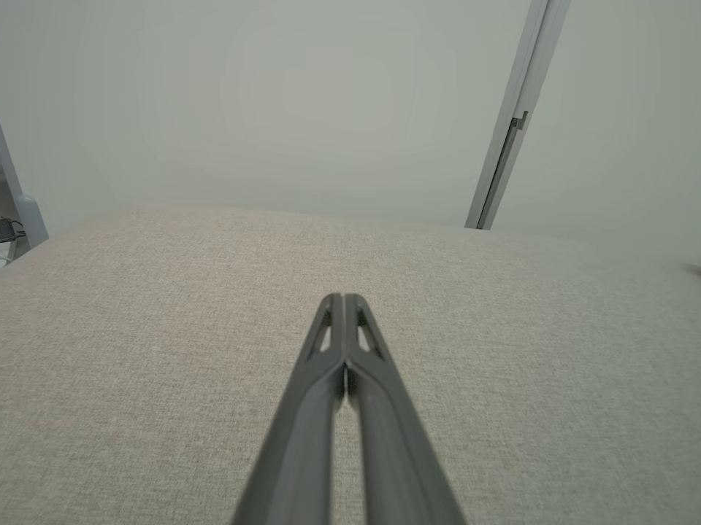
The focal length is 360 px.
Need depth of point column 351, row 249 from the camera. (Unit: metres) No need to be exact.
0.40 m.
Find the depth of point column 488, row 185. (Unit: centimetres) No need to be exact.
76 cm.
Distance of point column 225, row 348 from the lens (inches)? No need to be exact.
10 in.
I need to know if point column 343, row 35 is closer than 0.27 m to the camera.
No.
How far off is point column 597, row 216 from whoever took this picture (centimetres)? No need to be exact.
80 cm.
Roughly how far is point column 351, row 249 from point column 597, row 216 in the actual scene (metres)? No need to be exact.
0.69 m.
